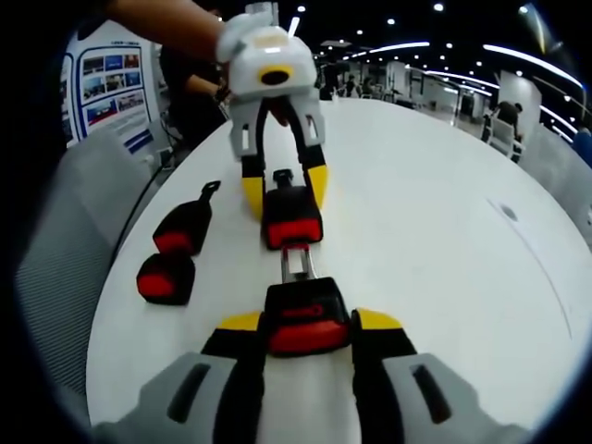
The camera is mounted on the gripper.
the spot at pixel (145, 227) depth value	216 mm
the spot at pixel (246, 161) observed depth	176 mm
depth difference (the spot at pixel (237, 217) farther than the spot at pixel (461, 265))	73 mm
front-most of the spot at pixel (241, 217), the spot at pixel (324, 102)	The spot at pixel (241, 217)
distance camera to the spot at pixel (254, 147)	173 mm
